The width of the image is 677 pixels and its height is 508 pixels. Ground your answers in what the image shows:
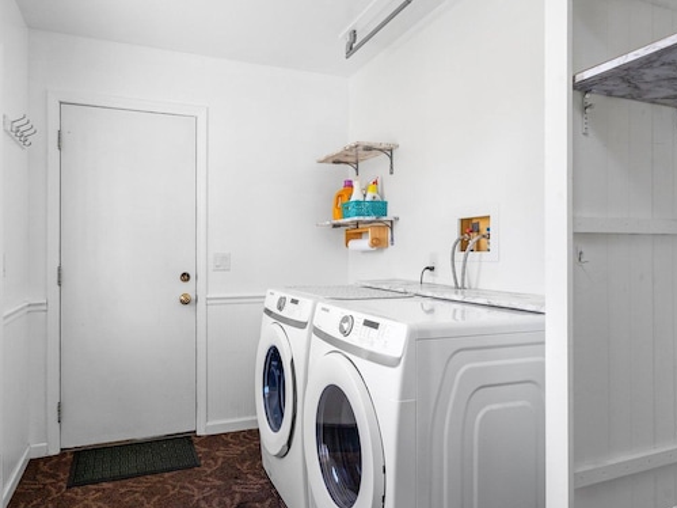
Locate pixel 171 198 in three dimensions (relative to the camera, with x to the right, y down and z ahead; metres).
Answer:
(-1.09, -0.36, 2.92)

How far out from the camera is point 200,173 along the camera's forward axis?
2981mm

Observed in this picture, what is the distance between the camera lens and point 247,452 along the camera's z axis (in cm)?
271

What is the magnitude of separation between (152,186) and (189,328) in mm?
948

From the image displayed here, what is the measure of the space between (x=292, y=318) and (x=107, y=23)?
2016mm

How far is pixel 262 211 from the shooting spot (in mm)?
3167

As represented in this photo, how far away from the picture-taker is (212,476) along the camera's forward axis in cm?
241

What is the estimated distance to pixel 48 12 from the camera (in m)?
2.38

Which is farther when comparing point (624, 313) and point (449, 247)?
point (449, 247)

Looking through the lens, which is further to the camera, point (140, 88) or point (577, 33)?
point (140, 88)

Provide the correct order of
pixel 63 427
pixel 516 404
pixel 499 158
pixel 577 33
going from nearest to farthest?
pixel 577 33, pixel 516 404, pixel 499 158, pixel 63 427

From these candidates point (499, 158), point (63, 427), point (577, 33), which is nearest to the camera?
point (577, 33)

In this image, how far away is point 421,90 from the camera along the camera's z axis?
2648 millimetres

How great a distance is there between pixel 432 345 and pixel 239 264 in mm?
2037

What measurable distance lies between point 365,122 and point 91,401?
2546 mm

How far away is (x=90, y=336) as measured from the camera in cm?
270

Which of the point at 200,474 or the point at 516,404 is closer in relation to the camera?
the point at 516,404

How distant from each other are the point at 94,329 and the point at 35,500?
37.6 inches

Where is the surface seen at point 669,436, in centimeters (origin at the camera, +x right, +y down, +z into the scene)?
(92, 51, 136)

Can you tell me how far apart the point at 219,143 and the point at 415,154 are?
4.30 feet

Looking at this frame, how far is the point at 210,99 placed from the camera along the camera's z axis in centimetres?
303

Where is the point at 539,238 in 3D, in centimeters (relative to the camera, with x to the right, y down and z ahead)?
(80, -6, 192)

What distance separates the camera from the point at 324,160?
3.23 metres
